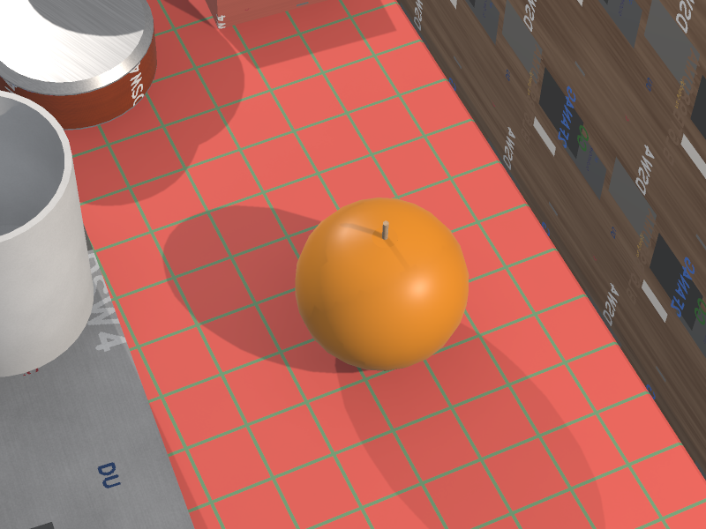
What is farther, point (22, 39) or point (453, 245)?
point (22, 39)

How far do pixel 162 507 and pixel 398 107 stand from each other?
250mm

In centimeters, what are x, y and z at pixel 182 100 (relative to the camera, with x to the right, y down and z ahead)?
(-8.5, -8.2, 91.4)

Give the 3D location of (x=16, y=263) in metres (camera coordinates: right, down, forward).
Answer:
(-0.139, -0.001, 0.752)

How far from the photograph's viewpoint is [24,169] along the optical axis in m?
0.821

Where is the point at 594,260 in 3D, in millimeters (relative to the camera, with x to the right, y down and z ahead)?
(181, -3, 1367)

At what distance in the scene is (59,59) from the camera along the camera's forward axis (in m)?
0.877

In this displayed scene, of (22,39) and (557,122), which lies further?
(557,122)

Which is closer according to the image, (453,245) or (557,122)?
(453,245)

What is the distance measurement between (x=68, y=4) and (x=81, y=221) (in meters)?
0.151

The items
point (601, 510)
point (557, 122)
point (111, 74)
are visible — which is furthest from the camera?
point (557, 122)

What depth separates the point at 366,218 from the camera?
0.788 metres

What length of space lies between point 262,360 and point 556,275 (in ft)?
0.476

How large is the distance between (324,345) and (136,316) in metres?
0.097

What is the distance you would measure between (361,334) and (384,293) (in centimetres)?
2.1

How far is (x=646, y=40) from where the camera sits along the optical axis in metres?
1.165

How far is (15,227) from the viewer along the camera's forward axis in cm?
85.8

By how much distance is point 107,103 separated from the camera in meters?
0.885

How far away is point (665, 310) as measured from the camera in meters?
1.279

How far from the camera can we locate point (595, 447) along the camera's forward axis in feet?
2.643

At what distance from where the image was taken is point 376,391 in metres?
0.819

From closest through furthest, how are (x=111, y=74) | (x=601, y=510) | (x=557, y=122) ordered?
(x=601, y=510), (x=111, y=74), (x=557, y=122)

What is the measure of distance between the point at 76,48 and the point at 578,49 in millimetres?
483
